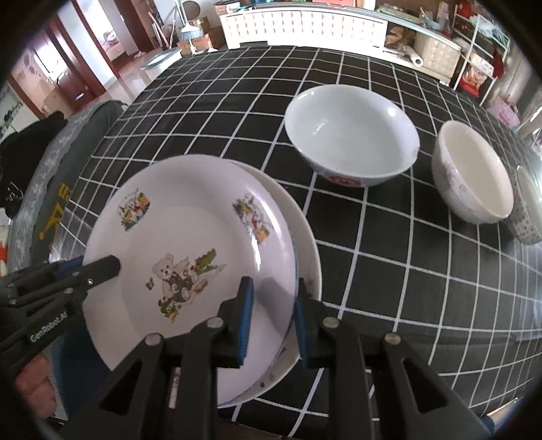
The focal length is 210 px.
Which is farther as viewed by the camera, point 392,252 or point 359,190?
point 359,190

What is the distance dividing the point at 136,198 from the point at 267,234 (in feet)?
0.378

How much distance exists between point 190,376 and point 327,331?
0.170ft

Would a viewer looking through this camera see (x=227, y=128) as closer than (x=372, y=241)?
No

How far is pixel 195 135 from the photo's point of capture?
9.08 inches

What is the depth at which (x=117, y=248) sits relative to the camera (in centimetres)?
13.9

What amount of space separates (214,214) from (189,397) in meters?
0.117

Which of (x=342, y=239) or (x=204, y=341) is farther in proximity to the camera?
(x=342, y=239)

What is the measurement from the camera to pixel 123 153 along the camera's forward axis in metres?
0.247

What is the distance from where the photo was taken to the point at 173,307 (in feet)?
0.411

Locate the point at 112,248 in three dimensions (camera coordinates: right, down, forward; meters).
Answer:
(-0.135, 0.016, 0.137)

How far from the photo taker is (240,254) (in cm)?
12.9

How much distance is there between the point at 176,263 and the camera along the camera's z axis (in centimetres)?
13.5

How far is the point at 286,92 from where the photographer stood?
24.2 cm

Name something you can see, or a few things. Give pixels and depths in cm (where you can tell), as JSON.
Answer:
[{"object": "wide white bowl", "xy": [352, 135], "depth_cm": 17.6}, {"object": "patterned bowl", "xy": [528, 210]}, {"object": "plain white plate", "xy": [304, 243], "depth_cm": 12.3}, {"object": "cream bowl", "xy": [474, 172]}, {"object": "glossy white bear-print plate", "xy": [189, 243], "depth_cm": 13.9}]

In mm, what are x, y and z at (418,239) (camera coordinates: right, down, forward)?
(134, 9, 155)

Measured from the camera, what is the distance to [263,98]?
0.241m

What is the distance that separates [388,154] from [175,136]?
254 mm
